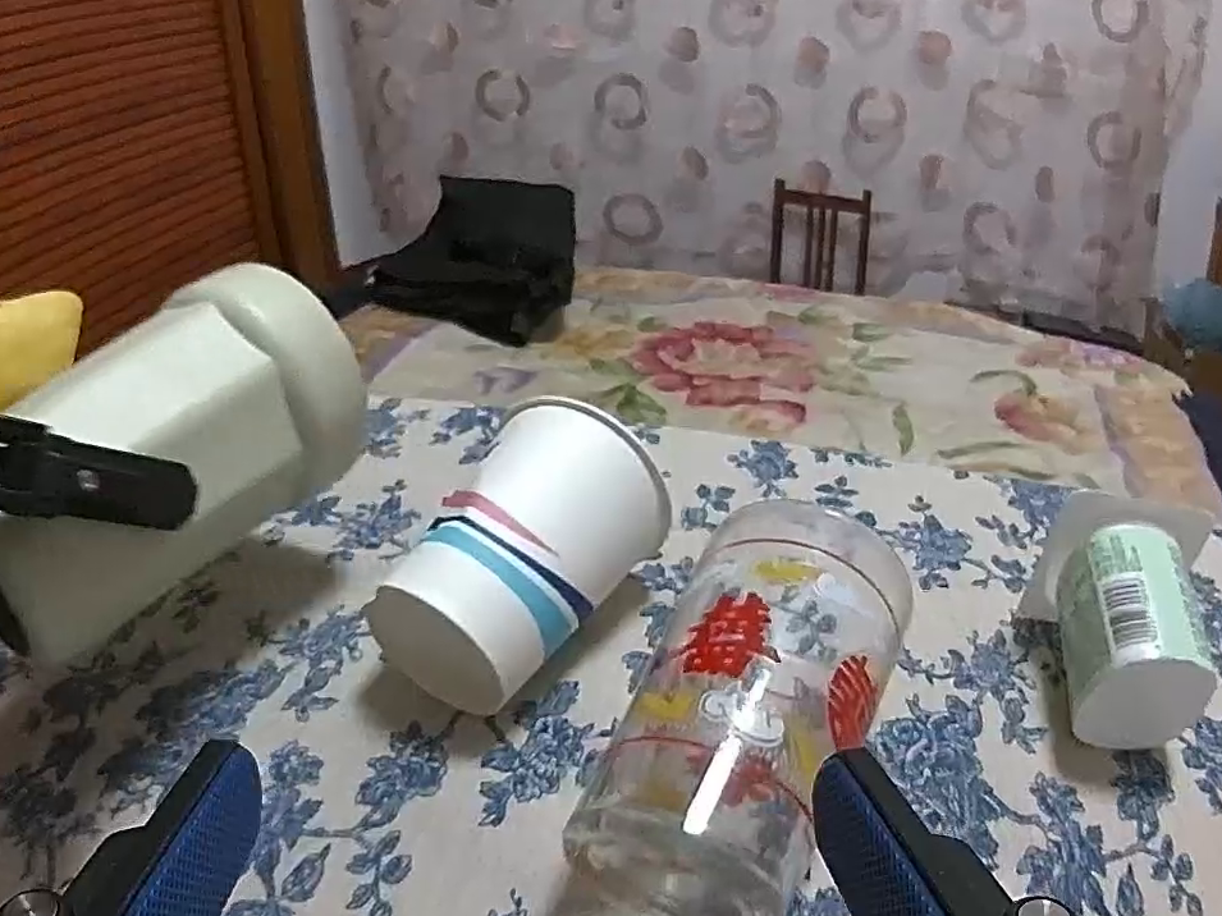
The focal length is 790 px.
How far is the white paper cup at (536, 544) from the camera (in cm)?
23.9
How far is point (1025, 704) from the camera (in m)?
0.212
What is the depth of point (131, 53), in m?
0.844
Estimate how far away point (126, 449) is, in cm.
18.8
